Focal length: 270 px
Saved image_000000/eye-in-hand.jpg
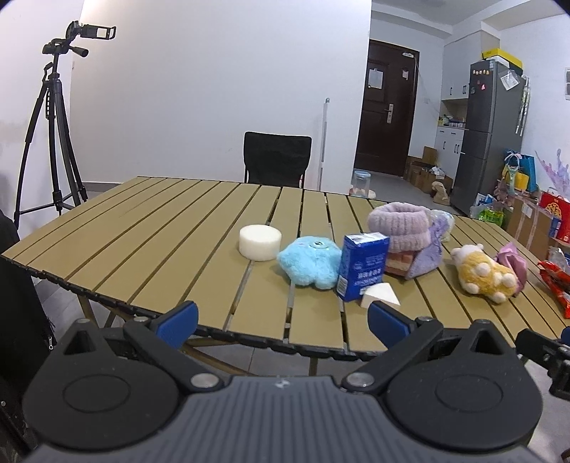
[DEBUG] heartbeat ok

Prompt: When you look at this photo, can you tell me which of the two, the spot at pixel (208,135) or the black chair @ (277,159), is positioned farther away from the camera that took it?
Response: spot at pixel (208,135)

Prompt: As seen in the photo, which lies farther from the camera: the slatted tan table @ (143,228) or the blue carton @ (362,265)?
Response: slatted tan table

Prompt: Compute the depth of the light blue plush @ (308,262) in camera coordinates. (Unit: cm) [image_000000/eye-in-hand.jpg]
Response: 31.6

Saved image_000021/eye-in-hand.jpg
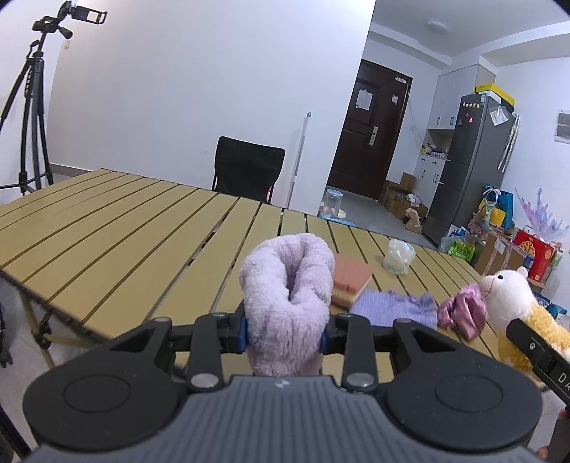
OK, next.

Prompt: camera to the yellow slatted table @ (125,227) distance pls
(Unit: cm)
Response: 39.6

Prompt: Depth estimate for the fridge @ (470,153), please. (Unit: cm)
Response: 214.7

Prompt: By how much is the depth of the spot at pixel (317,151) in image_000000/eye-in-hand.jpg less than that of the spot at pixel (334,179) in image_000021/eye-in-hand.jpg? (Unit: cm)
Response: 226.6

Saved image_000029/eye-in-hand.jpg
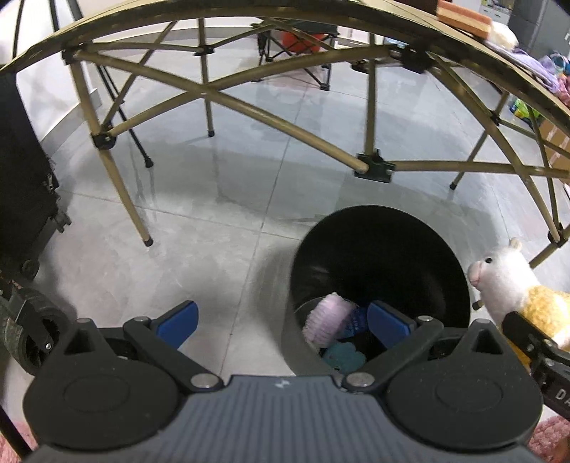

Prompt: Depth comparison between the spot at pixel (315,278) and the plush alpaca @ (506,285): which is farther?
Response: spot at pixel (315,278)

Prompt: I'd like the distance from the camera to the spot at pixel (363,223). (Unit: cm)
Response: 33.6

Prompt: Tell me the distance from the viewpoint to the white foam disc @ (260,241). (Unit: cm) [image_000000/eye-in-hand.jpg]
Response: 35.9

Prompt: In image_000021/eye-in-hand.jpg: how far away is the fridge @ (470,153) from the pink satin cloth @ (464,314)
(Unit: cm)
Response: 264.0

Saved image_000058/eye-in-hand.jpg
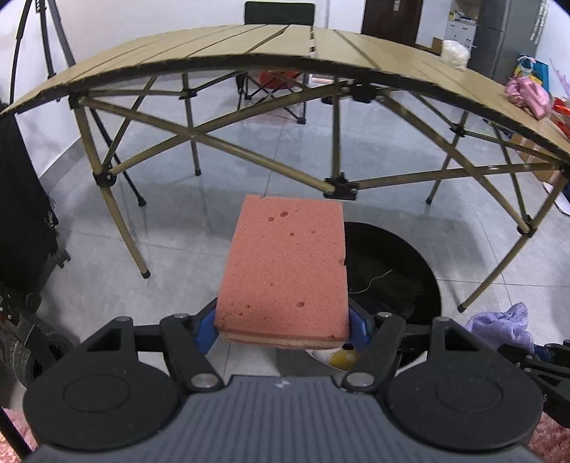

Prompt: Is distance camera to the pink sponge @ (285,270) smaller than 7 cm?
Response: no

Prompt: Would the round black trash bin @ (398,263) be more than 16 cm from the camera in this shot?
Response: yes

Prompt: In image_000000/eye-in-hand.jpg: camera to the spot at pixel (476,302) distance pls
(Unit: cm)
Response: 30.4

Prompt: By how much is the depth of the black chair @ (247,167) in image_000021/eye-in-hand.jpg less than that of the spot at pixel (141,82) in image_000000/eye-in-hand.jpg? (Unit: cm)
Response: 31.7

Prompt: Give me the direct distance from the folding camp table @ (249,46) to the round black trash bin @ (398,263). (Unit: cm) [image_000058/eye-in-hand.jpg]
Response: 35.0

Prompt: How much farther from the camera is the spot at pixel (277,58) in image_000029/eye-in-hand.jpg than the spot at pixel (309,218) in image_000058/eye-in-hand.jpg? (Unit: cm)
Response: 103.1

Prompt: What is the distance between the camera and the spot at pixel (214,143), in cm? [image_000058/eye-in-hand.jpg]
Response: 31.4

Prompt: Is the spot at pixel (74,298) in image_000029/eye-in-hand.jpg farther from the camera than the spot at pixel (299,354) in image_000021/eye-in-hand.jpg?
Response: yes

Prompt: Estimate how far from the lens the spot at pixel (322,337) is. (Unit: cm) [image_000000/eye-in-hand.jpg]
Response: 24.7

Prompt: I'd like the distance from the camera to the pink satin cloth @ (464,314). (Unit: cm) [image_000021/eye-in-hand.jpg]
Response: 32.3

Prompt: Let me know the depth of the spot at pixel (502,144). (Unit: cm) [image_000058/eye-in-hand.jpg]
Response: 42.2

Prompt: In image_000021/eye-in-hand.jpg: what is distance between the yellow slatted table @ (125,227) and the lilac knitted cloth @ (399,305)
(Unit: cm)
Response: 45.0

